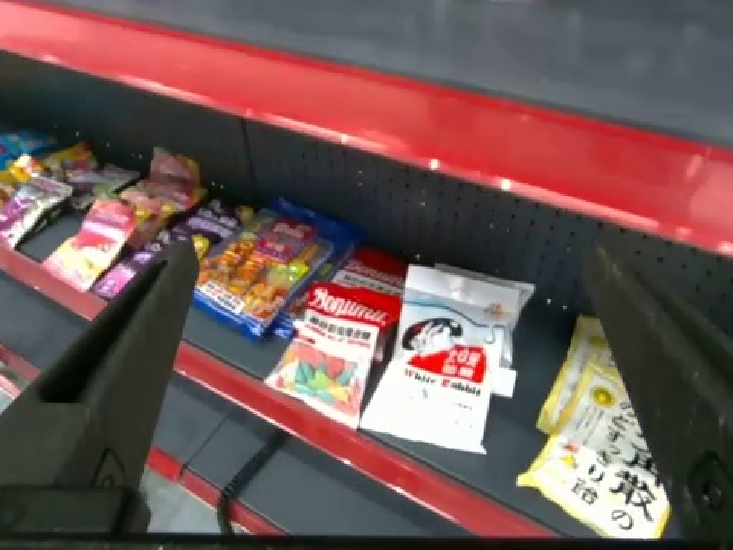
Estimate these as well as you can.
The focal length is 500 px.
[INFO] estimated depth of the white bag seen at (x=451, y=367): 587 mm.
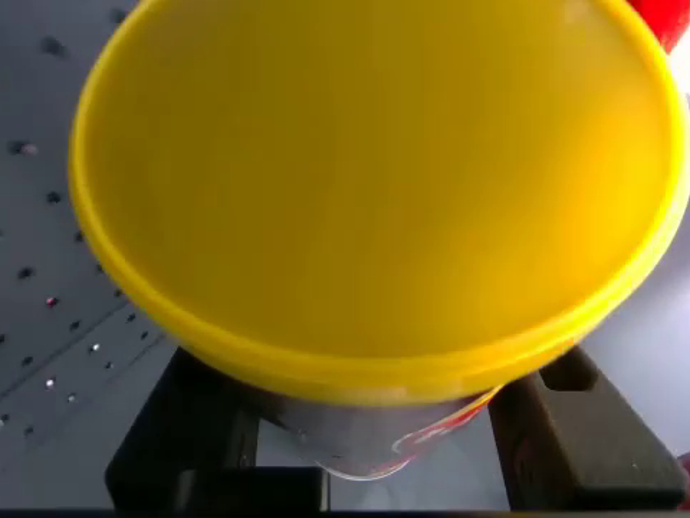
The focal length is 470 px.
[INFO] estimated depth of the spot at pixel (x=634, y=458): 71 mm.
